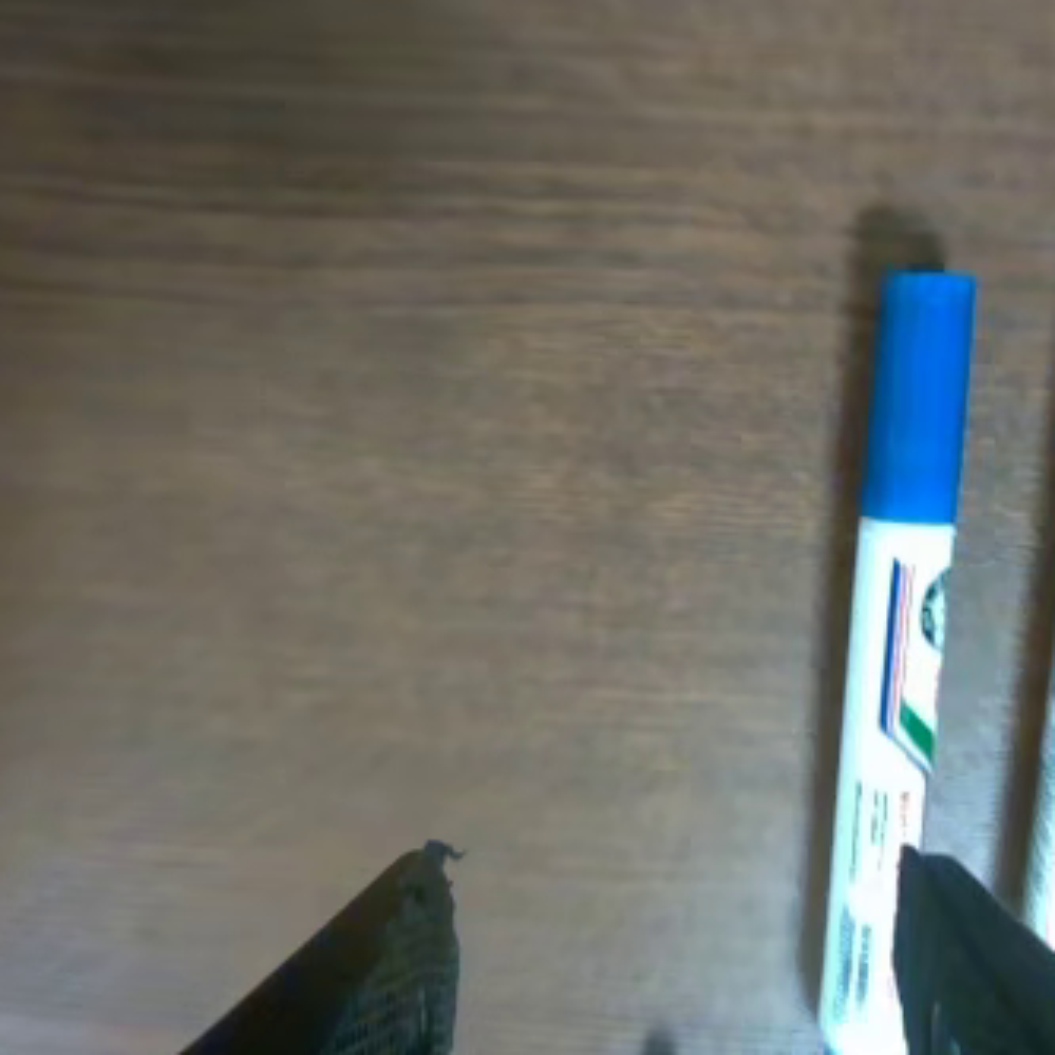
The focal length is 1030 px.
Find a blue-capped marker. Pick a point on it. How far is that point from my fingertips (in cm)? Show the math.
Where the fingertips would meet: pixel (679, 903), depth ≈ 9.5 cm
Blue-capped marker: pixel (926, 296), depth ≈ 15.6 cm
Ahead = object depth - fingertip depth = 15.6 - 9.5 = 6.1 cm
Right of the fingertips ≈ 3.7 cm
Down from the fingertips ≈ -7.0 cm
Total distance = √(ahead² + right² + down²) = √(6.1² + 3.7² + (-7.0)²) = 10.0 cm
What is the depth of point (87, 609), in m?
0.179
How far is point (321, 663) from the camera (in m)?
0.180
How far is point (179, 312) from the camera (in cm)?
17.1
